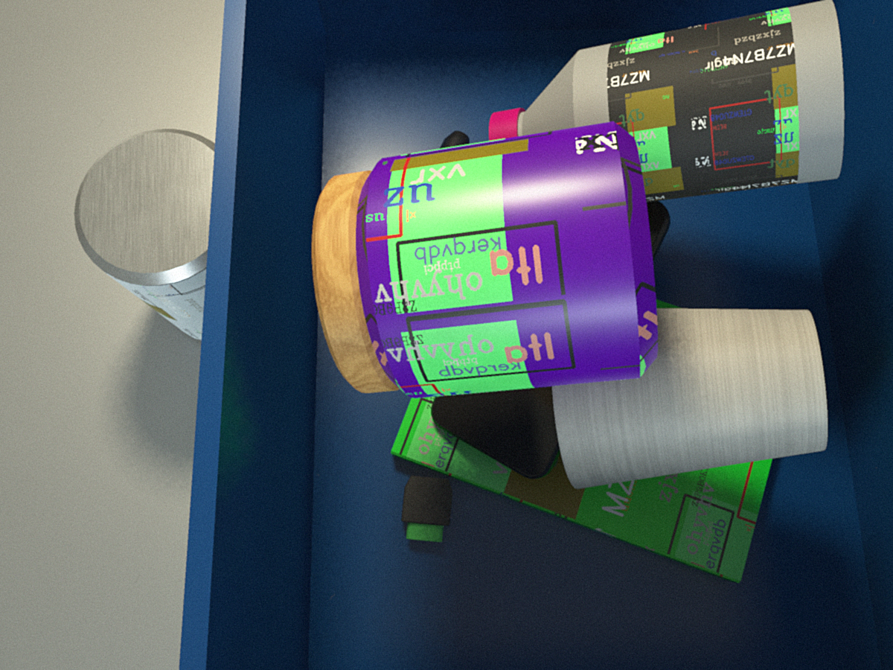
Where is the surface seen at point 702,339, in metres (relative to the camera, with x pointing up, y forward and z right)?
(-0.002, 0.280, 0.095)

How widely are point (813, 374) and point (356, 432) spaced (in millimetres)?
230

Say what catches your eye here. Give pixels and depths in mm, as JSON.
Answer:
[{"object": "bottle", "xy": [710, 102], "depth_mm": 288}, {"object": "cup", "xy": [700, 399], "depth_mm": 274}]

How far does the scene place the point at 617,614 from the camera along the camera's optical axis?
383 millimetres

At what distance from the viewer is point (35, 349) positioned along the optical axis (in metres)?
0.424

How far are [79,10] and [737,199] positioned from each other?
1.388 ft

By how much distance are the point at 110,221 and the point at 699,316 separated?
0.247 metres

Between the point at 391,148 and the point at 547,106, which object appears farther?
the point at 391,148

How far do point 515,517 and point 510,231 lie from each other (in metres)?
0.215

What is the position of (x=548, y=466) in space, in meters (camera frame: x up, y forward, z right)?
(-0.063, 0.361, 0.048)

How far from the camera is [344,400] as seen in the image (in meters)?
0.412

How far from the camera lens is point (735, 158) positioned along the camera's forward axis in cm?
29.6

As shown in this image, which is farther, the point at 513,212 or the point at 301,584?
the point at 301,584

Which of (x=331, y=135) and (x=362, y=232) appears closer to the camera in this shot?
(x=362, y=232)

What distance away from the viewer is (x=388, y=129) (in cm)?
45.4

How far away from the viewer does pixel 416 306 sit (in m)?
0.229

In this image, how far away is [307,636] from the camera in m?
0.378

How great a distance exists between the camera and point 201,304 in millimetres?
353
